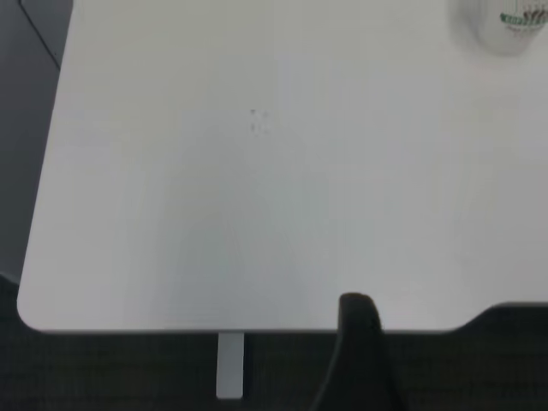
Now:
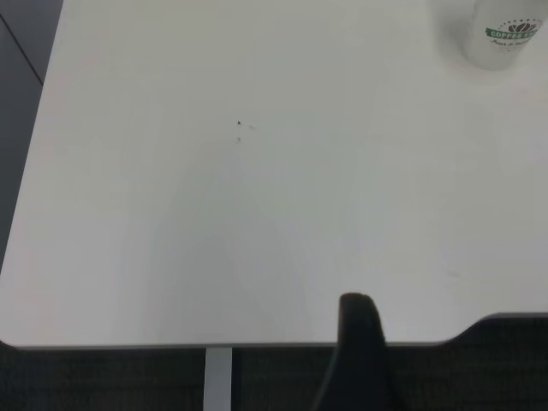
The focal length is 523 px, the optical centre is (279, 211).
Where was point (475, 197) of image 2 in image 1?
[486, 186]
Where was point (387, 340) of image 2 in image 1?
[396, 327]
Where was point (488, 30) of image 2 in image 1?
[503, 15]
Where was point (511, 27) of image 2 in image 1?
[526, 13]
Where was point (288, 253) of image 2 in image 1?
[299, 241]
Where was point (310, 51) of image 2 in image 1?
[323, 38]
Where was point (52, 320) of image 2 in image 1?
[71, 304]
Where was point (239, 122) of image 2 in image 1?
[253, 109]
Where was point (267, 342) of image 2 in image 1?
[279, 327]
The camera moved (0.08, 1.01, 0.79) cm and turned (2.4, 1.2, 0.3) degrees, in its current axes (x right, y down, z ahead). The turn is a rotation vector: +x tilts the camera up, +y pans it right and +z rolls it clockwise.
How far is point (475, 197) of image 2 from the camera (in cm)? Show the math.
Same point in image 1: (486, 186)
Lens distortion: small
With the camera's turn undone = (486, 186) rotated by (-2.4, -1.2, -0.3) degrees = (473, 207)
Shift in y = 207 - 197 = 10 px
Pixels from centre = 207 - 211 = -4 px
Depth = (focal length * move down - pixels from centre * move ahead) / shift = (523 * 1.01 - (-4) * 0.79) / 10 = (528.23 - (-3.16)) / 10 = 531.39 / 10 = 53.1 cm
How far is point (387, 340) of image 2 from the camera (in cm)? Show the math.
Same point in image 1: (396, 327)
Lens distortion: small
With the camera's turn undone = (396, 327) rotated by (-2.4, -1.2, -0.3) degrees = (386, 349)
Shift in y = 349 - 340 = 9 px, too small to triangulate
Depth by eye: about 46.2 cm
